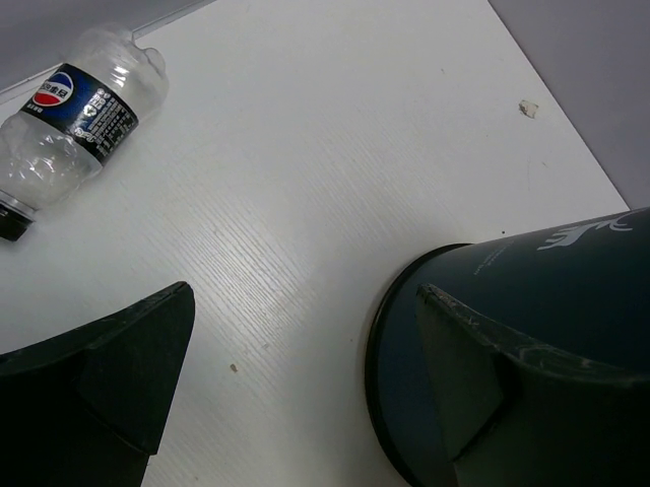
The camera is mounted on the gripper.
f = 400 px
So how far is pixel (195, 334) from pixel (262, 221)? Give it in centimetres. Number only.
10.2

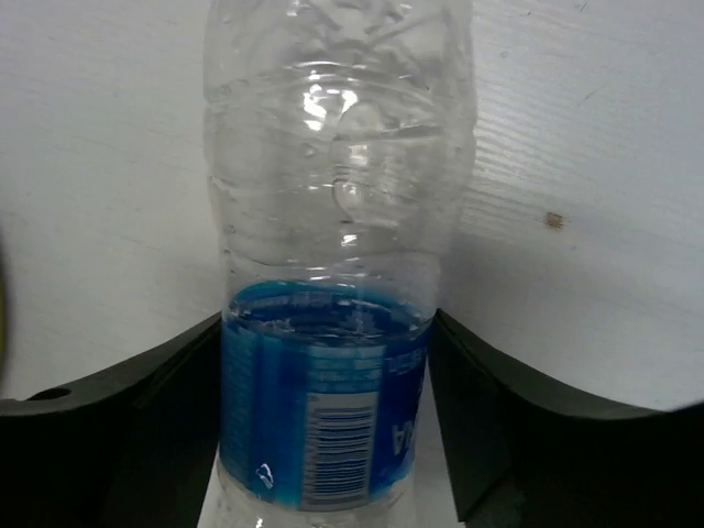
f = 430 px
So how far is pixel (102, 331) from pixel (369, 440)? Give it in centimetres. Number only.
12.2

